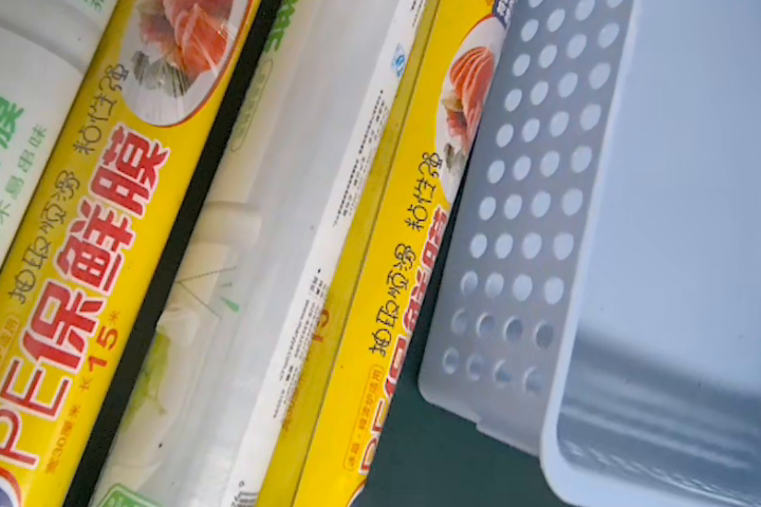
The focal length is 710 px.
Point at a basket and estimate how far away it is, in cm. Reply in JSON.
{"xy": [708, 293], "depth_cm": 37.9}
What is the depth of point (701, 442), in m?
0.373
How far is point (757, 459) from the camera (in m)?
0.392
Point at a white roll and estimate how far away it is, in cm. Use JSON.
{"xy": [180, 482], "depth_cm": 20.4}
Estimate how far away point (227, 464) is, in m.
0.208
